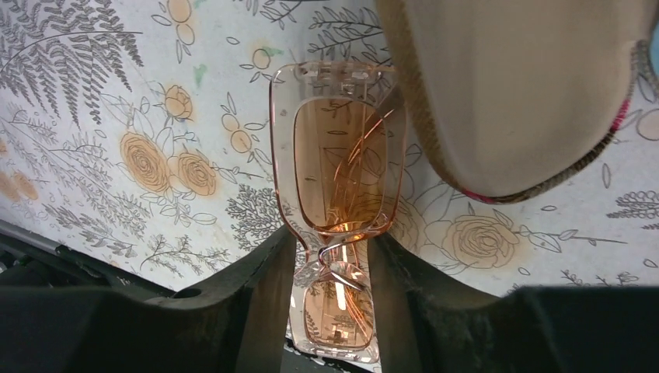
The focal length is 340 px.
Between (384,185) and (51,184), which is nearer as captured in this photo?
(384,185)

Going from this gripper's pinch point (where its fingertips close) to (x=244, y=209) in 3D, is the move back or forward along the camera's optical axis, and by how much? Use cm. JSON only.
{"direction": "forward", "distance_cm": 3.4}

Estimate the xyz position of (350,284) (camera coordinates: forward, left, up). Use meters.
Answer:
(0.149, -0.008, -0.042)

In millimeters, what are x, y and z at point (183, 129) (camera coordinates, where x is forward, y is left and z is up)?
(174, 78, 32)

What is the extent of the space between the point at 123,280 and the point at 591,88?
1.124 feet

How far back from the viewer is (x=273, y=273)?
0.308 ft

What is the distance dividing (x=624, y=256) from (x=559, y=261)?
0.74 inches

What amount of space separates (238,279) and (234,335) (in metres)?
0.030

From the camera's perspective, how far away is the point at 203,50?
0.145 metres

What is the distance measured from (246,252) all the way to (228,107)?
3.45 inches

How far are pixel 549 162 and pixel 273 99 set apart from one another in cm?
10.2

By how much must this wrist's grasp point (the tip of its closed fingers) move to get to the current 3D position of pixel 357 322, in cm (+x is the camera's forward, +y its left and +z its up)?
(0.9, -1.3, -4.4)

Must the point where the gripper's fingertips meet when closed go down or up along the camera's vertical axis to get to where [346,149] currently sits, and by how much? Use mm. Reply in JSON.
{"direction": "up", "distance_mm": 34}

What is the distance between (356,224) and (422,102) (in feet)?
0.254

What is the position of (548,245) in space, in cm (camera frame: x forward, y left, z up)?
(12.3, -8.0, -2.0)

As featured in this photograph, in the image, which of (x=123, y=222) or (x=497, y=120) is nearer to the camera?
(x=497, y=120)

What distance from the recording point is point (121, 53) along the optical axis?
166 mm

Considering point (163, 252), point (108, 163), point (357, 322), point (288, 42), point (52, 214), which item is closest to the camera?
point (288, 42)

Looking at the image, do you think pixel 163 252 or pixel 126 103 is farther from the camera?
pixel 163 252

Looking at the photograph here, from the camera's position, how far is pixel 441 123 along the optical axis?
0.070m

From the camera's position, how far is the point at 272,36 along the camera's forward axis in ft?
0.425

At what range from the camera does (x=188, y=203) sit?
0.663 feet

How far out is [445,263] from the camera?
0.145 m

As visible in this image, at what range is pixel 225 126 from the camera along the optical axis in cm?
16.1

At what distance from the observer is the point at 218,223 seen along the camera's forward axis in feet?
0.652

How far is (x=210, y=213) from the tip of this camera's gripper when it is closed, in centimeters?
8.6

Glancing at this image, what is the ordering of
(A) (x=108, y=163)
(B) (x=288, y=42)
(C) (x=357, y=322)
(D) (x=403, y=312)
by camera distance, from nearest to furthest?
(D) (x=403, y=312) < (B) (x=288, y=42) < (C) (x=357, y=322) < (A) (x=108, y=163)
